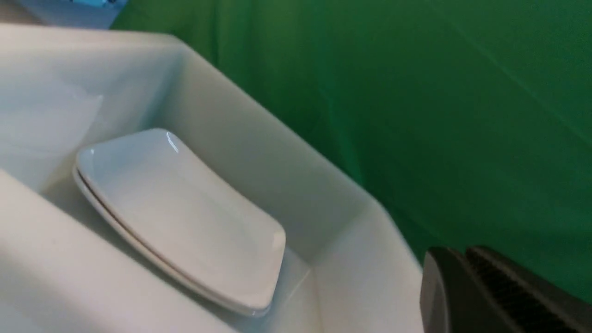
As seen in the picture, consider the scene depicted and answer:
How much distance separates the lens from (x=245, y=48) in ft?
2.039

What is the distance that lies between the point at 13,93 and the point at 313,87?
42.0 cm

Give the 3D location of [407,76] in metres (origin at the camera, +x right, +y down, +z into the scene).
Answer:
(0.163, -0.142, 0.623)

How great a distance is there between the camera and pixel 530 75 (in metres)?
0.621

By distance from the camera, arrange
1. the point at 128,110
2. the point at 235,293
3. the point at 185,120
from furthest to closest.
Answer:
the point at 185,120
the point at 128,110
the point at 235,293

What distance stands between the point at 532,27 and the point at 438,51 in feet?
0.442

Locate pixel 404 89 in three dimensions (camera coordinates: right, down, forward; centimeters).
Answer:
(16.0, -12.3, 62.9)

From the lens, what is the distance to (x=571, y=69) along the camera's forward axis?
24.31 inches

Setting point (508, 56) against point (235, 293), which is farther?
point (508, 56)

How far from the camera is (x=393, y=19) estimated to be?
0.597 metres

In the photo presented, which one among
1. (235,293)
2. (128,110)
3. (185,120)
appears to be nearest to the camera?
(235,293)

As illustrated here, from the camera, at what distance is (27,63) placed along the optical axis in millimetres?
271

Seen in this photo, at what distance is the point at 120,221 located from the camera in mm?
359

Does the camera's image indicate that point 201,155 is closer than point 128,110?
No

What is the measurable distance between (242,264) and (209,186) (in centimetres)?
13.4

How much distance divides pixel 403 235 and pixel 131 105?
47.1cm

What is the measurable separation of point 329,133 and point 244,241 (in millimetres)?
232

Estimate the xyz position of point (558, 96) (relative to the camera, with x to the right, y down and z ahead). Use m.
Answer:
(0.392, -0.113, 0.631)

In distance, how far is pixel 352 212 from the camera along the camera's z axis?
2.075ft

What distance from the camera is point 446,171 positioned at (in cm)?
67.0

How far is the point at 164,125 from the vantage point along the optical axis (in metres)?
0.592

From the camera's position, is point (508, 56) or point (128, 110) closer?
point (128, 110)
